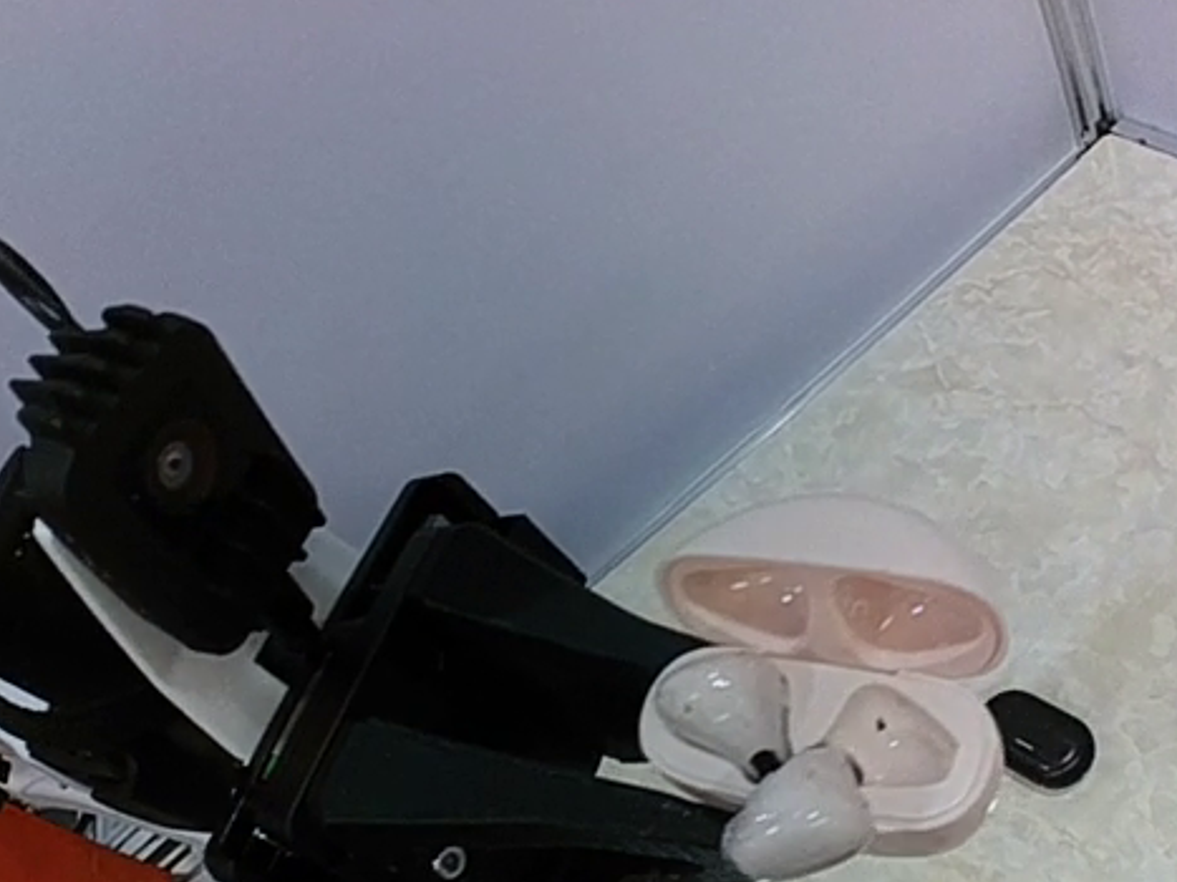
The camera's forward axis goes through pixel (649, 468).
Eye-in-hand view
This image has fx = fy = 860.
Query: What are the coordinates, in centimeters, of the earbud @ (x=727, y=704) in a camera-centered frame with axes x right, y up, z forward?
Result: (1.0, -2.9, 10.4)
